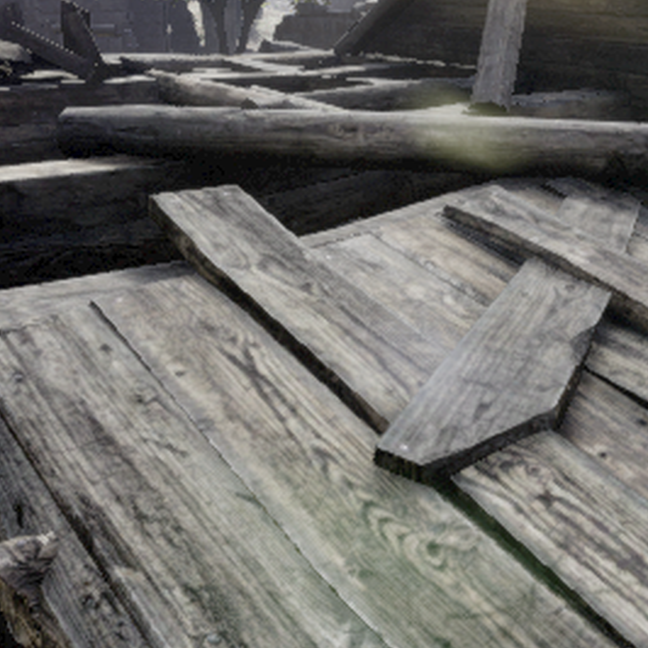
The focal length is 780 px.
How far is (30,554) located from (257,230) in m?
1.88

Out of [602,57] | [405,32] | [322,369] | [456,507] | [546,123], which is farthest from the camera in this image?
[405,32]

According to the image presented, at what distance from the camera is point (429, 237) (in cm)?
425

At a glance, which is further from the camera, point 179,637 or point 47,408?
point 47,408

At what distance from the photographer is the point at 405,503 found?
100 inches

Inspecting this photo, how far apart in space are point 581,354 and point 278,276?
1.37 meters

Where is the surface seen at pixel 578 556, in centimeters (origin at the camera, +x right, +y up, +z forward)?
(79, -71, 240)

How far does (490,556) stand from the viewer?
2395 millimetres

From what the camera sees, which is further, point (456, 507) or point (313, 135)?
point (313, 135)

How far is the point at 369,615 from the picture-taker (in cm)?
224

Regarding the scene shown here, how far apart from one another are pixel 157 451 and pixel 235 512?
0.37 m

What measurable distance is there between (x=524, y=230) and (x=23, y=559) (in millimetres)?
2824

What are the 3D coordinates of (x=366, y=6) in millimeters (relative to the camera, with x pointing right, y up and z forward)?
(1080, 7925, 18672)

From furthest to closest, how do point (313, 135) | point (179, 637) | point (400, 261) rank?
point (313, 135), point (400, 261), point (179, 637)

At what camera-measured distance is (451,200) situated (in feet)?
16.0

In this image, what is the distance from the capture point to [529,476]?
265cm

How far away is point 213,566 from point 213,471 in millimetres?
369

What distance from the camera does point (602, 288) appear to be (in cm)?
370

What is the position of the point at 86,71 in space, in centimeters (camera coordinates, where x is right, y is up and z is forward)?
(-279, 307, 963)

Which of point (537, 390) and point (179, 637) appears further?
point (537, 390)

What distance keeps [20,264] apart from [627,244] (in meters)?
3.95

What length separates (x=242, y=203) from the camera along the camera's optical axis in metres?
4.08

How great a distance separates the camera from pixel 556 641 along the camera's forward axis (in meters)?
2.18
